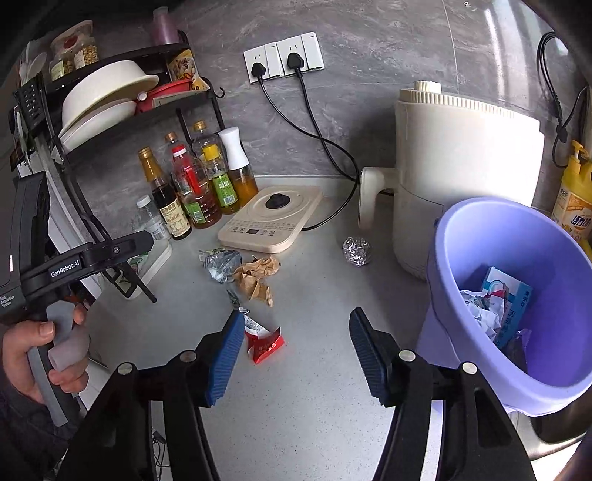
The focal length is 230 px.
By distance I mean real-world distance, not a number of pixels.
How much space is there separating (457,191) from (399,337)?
183 millimetres

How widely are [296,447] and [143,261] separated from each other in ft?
1.589

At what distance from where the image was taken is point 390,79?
0.300 m

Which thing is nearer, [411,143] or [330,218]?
[411,143]

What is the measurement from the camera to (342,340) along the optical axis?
263 millimetres

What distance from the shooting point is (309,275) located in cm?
35.7

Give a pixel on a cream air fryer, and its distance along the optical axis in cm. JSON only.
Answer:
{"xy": [462, 166], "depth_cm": 16.9}

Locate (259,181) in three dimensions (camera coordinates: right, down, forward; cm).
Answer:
(-9.9, -19.6, 58.9)

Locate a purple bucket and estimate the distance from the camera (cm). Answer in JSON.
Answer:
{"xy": [453, 333], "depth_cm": 9.3}

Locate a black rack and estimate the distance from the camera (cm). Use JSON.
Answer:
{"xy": [137, 121], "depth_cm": 29.2}

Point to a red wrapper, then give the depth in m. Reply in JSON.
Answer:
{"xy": [263, 342], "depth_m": 0.268}

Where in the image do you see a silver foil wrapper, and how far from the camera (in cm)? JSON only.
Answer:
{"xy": [219, 263], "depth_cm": 34.8}

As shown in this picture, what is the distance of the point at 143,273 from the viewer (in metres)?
0.415

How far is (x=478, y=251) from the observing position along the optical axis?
7.21 inches

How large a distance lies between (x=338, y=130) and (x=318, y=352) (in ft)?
1.366

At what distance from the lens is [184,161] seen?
1.461 feet

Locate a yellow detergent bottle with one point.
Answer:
[573,192]

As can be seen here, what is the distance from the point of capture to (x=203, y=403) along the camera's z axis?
0.199 feet

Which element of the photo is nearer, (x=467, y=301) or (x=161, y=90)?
(x=467, y=301)

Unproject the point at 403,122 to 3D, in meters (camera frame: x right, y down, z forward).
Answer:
(0.118, -0.145, 0.200)

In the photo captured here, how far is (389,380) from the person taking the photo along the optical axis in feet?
0.216

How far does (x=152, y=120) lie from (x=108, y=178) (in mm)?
199

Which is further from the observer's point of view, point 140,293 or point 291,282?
point 140,293
